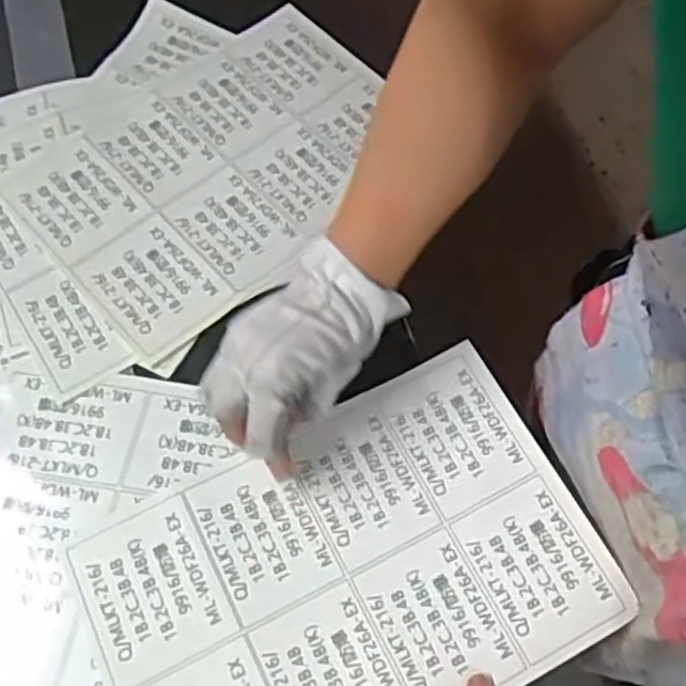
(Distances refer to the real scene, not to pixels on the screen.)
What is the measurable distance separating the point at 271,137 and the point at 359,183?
0.697ft

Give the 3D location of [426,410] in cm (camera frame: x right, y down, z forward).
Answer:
(5.7, 4.6, 52.7)

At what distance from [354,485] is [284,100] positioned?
32.8cm

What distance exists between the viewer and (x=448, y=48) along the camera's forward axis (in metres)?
0.392

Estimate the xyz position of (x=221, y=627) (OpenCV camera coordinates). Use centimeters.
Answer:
(-7.2, 17.0, 46.6)

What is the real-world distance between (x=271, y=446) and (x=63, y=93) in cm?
38.0

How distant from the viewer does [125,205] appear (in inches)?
24.14

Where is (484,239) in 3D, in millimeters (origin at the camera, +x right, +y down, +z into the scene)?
(144, -103, 798)

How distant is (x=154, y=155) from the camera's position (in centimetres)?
63.8

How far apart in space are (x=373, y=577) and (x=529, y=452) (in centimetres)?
12.9

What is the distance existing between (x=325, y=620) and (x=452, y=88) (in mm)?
308

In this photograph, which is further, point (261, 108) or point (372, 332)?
point (261, 108)

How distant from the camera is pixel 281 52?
0.682 metres

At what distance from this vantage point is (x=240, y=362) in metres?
0.465

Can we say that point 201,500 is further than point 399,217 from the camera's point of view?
Yes

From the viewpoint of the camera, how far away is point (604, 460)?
414mm

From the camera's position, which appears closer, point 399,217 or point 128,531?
point 399,217

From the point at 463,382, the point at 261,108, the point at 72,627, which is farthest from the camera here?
the point at 261,108

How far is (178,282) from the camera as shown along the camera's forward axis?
0.581 m

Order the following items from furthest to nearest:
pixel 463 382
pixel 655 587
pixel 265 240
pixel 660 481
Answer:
pixel 265 240, pixel 463 382, pixel 655 587, pixel 660 481

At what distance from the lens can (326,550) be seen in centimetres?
48.7

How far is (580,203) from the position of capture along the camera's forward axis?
78.3 cm

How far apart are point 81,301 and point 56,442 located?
10.6cm
